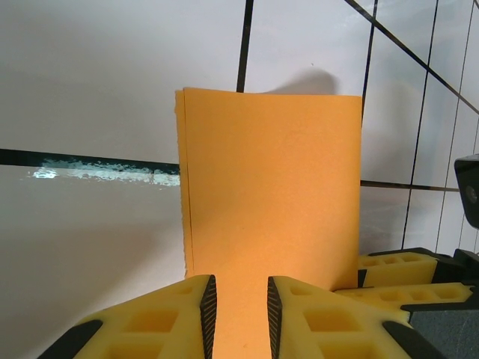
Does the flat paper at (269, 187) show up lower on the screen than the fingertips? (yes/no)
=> no
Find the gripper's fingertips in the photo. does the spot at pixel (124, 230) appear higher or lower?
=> higher
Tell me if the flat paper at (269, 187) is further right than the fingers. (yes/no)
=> yes
